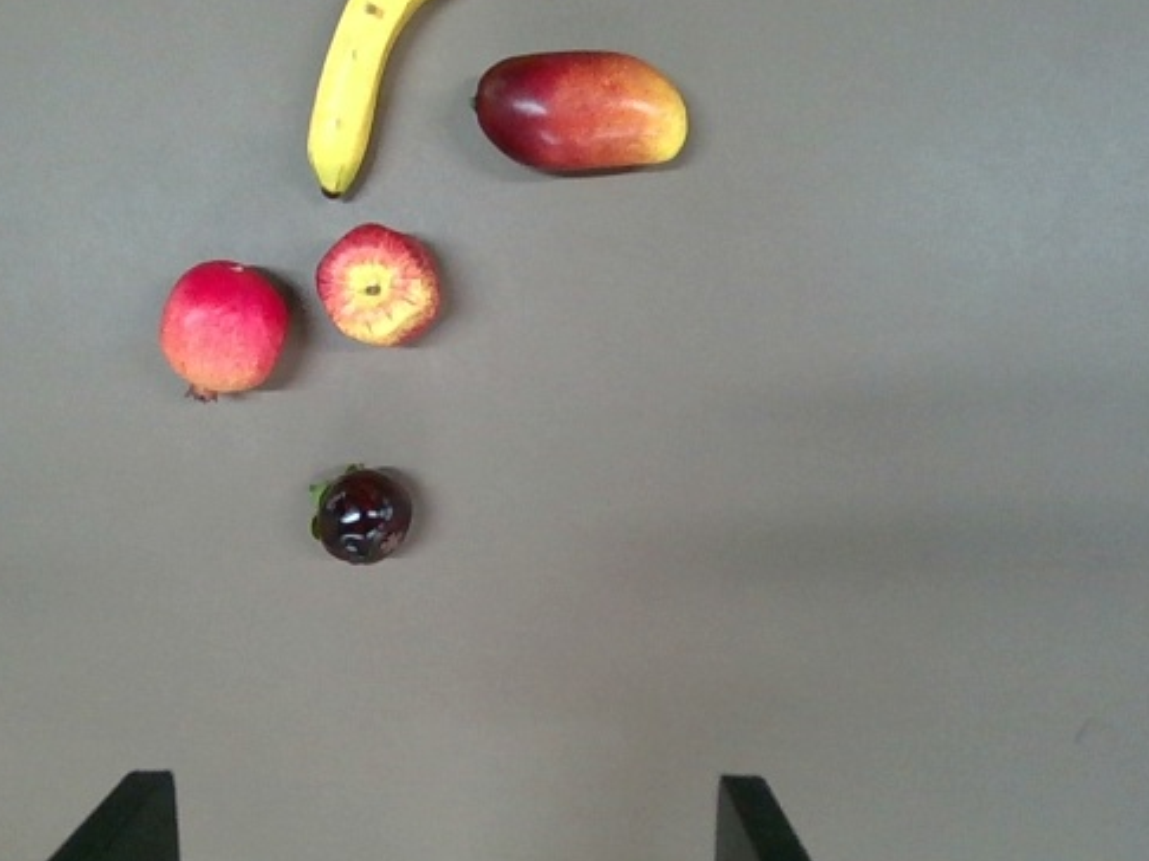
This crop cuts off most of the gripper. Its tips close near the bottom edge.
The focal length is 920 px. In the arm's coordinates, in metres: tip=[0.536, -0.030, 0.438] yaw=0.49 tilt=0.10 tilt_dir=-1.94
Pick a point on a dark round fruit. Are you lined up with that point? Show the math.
Dark round fruit: at (362, 514)
Where the gripper would land: (540, 467)
Gap right in the picture ~ -0.108 m
Gap up in the picture ~ -0.023 m
Picture right, in the arm's axes = (cos(yaw), sin(yaw)) = (cos(0.49), sin(0.49)) = (0.882, 0.471)
Picture up, in the arm's axes = (-sin(yaw), cos(yaw)) = (-0.471, 0.882)
Move = gap right * picture right + gap up * picture up = -0.108 * (0.882, 0.471) + (-0.023) * (-0.471, 0.882) = (-0.084, -0.071) m
Goal = tip + move = (0.536, -0.030) + (-0.084, -0.071) = (0.452, -0.101) m
Length of the move = sqrt((-0.084)**2 + (-0.071)**2) = 0.110 m
Lined up (within 0.02 m)? 0.110 >= 0.02, so no
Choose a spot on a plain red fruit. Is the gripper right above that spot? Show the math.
Plain red fruit: at (228, 329)
Where the gripper would land: (540, 467)
Gap right in the picture ~ -0.179 m
Gap up in the picture ~ 0.092 m
Picture right, in the arm's axes = (cos(yaw), sin(yaw)) = (cos(0.49), sin(0.49)) = (0.882, 0.471)
Picture up, in the arm's axes = (-sin(yaw), cos(yaw)) = (-0.471, 0.882)
Move = gap right * picture right + gap up * picture up = -0.179 * (0.882, 0.471) + 0.092 * (-0.471, 0.882) = (-0.201, -0.003) m
Goal = tip + move = (0.536, -0.030) + (-0.201, -0.003) = (0.335, -0.033) m
Length of the move = sqrt((-0.201)**2 + (-0.003)**2) = 0.201 m
Lined up (within 0.02 m)? 0.201 >= 0.02, so no
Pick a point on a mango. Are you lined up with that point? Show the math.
Mango: at (580, 109)
Where the gripper would land: (540, 467)
Gap right in the picture ~ 0.027 m
Gap up in the picture ~ 0.209 m
Picture right, in the arm's axes = (cos(yaw), sin(yaw)) = (cos(0.49), sin(0.49)) = (0.882, 0.471)
Picture up, in the arm's axes = (-sin(yaw), cos(yaw)) = (-0.471, 0.882)
Move = gap right * picture right + gap up * picture up = 0.027 * (0.882, 0.471) + 0.209 * (-0.471, 0.882) = (-0.075, 0.197) m
Goal = tip + move = (0.536, -0.030) + (-0.075, 0.197) = (0.461, 0.167) m
Length of the move = sqrt((-0.075)**2 + 0.197**2) = 0.211 m
Lined up (within 0.02 m)? 0.211 >= 0.02, so no
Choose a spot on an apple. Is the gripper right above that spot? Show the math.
Apple: at (379, 287)
Where the gripper would land: (540, 467)
Gap right in the picture ~ -0.089 m
Gap up in the picture ~ 0.114 m
Picture right, in the arm's axes = (cos(yaw), sin(yaw)) = (cos(0.49), sin(0.49)) = (0.882, 0.471)
Picture up, in the arm's axes = (-sin(yaw), cos(yaw)) = (-0.471, 0.882)
Move = gap right * picture right + gap up * picture up = -0.089 * (0.882, 0.471) + 0.114 * (-0.471, 0.882) = (-0.132, 0.059) m
Goal = tip + move = (0.536, -0.030) + (-0.132, 0.059) = (0.404, 0.029) m
Length of the move = sqrt((-0.132)**2 + 0.059**2) = 0.145 m
Lined up (within 0.02 m)? 0.145 >= 0.02, so no
